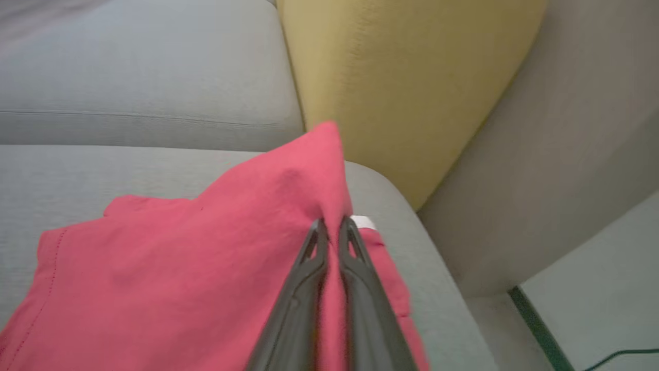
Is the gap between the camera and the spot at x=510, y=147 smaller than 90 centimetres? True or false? true
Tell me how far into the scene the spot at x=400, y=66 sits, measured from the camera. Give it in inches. It's about 13.9 inches away.
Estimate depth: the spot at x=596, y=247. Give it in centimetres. I'd estimate 51.8 centimetres.
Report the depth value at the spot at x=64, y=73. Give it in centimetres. 39.9 centimetres.
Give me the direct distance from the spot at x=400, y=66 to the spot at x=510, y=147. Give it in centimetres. roughly 24.4 centimetres
